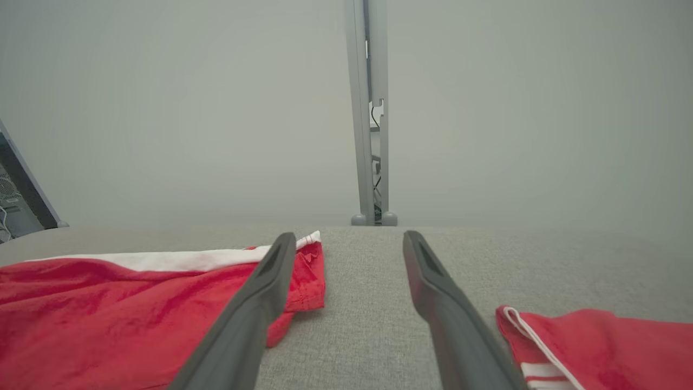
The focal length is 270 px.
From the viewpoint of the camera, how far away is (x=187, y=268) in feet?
0.87

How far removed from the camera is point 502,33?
464 mm

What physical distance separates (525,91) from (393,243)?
1.406 ft

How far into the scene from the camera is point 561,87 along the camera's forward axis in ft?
1.58

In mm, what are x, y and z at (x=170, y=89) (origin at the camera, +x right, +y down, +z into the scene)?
(-398, -289, 598)

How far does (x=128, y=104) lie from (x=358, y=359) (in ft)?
2.57

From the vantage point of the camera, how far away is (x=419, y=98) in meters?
0.54

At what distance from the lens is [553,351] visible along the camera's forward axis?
0.519 ft

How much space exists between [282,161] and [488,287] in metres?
0.53

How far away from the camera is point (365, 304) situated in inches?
9.12

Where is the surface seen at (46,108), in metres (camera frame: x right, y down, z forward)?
(-0.778, -0.280, 0.657)

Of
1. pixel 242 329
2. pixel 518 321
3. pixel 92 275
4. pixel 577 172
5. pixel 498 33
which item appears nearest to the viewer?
pixel 242 329

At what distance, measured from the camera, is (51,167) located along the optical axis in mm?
747

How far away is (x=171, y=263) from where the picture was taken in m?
0.27

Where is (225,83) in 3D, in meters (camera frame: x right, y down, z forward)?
(-0.261, -0.289, 0.577)

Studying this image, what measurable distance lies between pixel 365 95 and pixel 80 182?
85.6 centimetres

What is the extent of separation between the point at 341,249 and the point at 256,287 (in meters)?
0.24

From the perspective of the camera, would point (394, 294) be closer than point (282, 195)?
Yes

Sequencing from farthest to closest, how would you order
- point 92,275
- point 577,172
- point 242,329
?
point 577,172
point 92,275
point 242,329

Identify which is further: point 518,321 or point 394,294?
point 394,294

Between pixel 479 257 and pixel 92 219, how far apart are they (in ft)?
3.55

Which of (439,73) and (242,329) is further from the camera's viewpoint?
(439,73)

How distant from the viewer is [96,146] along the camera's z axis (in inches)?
27.31
